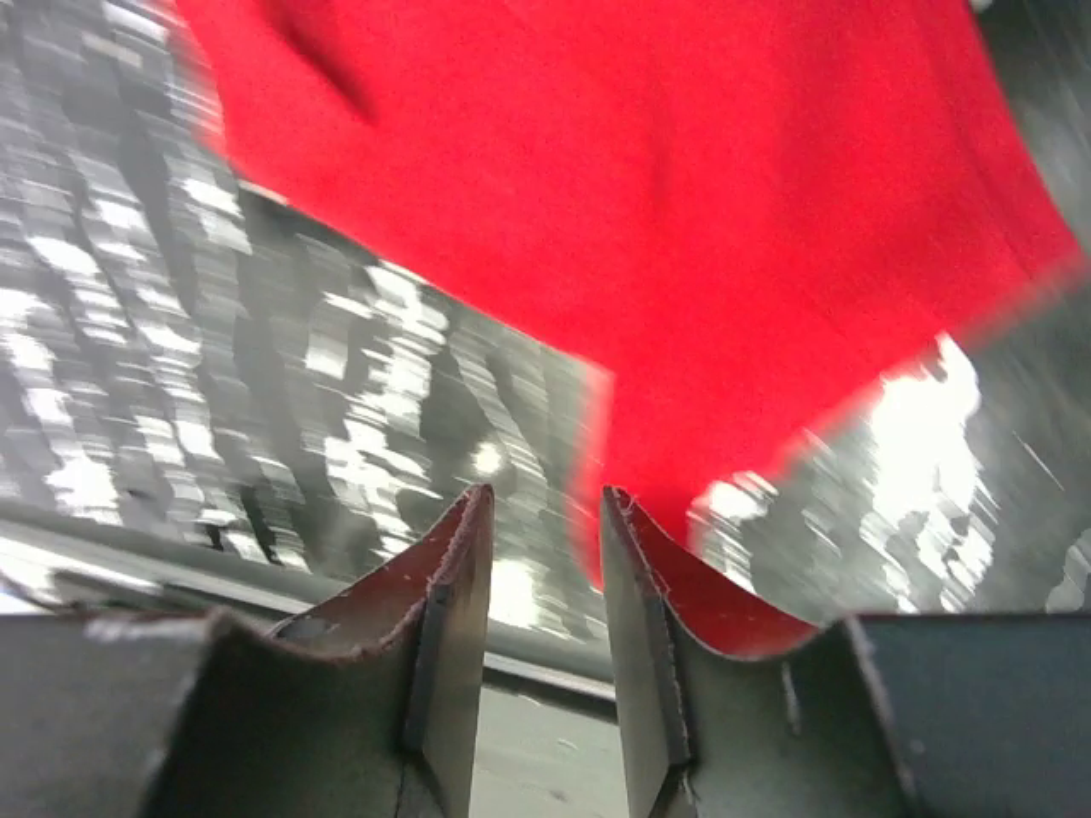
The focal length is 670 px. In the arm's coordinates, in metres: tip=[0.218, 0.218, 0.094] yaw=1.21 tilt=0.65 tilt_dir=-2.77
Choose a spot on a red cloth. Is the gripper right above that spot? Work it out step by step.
Red cloth: at (737, 203)
Spot straight below the gripper: (665, 381)
Gap right in the picture ≈ 0.018 m
Gap up in the picture ≈ 0.057 m
Picture right, in the arm's axes = (cos(yaw), sin(yaw)) = (cos(1.21), sin(1.21)) = (0.353, 0.936)
Picture up, in the arm's axes = (-sin(yaw), cos(yaw)) = (-0.936, 0.353)
Move = gap right × picture right + gap up × picture up = 0.018 × (0.353, 0.936) + 0.057 × (-0.936, 0.353) = (-0.047, 0.037) m
Goal = tip + move = (0.218, 0.218) + (-0.047, 0.037) = (0.171, 0.255) m
Length of the move = √((-0.047)² + 0.037²) = 0.060 m
Lined up (within 0.02 m)? 0.060 ≥ 0.02, so no
